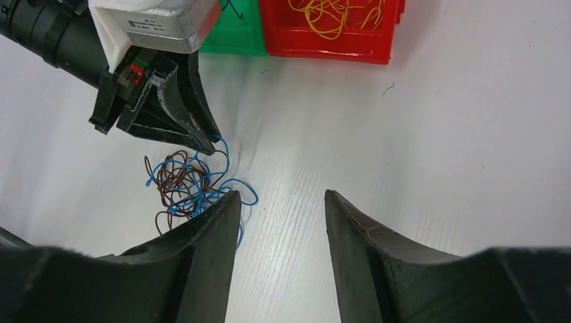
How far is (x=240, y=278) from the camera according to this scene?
0.302m

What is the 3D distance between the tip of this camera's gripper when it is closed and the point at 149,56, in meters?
0.122

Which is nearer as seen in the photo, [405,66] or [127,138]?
[405,66]

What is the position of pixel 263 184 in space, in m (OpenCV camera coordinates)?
(-0.022, 0.023, 0.308)

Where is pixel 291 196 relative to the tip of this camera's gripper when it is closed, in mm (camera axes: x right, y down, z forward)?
(9, 18, 146)

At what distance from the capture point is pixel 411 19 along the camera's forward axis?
11.04 inches

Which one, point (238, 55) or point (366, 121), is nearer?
point (366, 121)

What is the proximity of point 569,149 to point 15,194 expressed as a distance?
0.687 meters

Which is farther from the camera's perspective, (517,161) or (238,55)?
(238,55)

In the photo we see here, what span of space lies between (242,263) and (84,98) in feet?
1.138

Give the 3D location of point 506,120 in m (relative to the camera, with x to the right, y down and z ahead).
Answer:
(0.185, -0.035, 0.241)

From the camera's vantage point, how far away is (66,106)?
44.1 cm

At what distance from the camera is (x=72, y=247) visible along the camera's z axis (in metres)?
0.394

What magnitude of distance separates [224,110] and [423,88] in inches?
8.31

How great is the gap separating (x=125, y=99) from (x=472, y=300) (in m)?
0.228

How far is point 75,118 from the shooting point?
430 mm

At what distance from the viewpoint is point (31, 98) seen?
1.554 feet

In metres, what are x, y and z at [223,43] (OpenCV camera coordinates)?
(-0.065, -0.126, 0.307)

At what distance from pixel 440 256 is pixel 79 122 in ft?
1.643

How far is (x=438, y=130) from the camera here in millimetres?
258

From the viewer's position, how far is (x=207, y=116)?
0.267 meters

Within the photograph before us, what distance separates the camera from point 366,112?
0.925 ft

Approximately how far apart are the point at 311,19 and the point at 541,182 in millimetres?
237

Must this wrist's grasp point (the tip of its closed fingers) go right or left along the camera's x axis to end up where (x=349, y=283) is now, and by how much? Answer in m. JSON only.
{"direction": "right", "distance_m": 0.022}

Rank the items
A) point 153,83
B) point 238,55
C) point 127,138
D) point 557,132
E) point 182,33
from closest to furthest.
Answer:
point 182,33, point 153,83, point 557,132, point 238,55, point 127,138

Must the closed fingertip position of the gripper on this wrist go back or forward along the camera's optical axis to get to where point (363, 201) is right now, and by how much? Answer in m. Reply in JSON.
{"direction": "forward", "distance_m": 0.121}

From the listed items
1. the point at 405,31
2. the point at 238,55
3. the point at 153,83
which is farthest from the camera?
the point at 238,55
